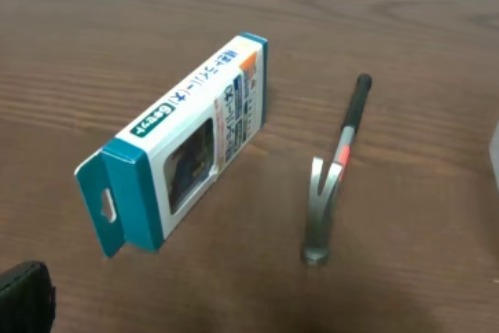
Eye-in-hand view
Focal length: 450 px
1. is the box @ (145, 178) on the gripper's right side
Return a boolean.
false
2. Advance the TCP 2.3 inches along its approach direction: would it remain short of the box @ (145, 178)? Return a boolean.
true
